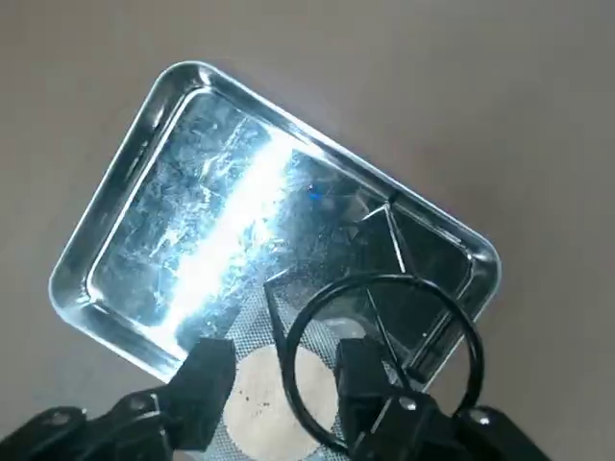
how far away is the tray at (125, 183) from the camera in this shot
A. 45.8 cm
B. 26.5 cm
B
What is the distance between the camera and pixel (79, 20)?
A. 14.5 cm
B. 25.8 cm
B
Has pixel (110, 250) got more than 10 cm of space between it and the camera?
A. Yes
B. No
A
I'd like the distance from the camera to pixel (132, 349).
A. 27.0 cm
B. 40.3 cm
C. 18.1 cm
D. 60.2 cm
A
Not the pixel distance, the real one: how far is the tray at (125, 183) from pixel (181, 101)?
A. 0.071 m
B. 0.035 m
A
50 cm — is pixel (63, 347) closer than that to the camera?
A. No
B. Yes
B
